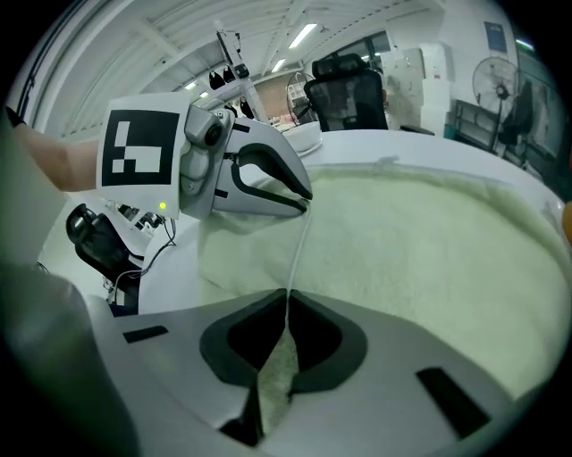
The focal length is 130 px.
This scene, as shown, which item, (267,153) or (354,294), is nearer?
(354,294)

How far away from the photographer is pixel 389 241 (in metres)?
0.113

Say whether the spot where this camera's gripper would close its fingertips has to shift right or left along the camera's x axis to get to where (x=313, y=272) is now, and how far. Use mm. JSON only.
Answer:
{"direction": "right", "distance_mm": 31}

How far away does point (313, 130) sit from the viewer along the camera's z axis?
256mm

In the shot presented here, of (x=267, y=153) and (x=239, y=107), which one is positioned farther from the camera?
(x=239, y=107)

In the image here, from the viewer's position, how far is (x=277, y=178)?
0.157m

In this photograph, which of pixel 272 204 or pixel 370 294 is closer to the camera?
pixel 370 294

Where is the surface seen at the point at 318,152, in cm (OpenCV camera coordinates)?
(7.0, -16.7, 28.1)

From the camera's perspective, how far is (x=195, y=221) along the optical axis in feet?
0.925

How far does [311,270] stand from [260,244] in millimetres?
65

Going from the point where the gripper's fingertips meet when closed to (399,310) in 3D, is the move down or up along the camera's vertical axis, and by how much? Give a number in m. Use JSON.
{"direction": "down", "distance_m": 0.019}

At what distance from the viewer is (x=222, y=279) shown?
141 mm

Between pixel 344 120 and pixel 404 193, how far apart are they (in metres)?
0.909

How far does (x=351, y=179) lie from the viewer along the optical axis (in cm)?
17.5

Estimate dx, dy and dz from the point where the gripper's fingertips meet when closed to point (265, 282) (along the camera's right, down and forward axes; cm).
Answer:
(-1.5, 0.5, 2.2)

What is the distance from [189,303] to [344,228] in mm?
215

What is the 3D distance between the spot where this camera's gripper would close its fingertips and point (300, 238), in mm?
57

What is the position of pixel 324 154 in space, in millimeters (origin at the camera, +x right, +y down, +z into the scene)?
(79, -150, 262)

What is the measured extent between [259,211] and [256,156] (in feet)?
0.204

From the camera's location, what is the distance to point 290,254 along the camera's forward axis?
137 millimetres

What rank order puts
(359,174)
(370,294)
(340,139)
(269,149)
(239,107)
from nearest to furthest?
(370,294)
(269,149)
(359,174)
(340,139)
(239,107)

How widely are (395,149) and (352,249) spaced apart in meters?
0.233

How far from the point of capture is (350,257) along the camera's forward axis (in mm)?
119

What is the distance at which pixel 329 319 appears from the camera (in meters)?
0.064

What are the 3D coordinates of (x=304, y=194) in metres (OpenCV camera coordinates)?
(0.018, -0.035, 0.147)

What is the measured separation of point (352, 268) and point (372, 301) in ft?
0.113

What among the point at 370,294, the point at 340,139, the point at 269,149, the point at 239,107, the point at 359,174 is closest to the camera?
the point at 370,294
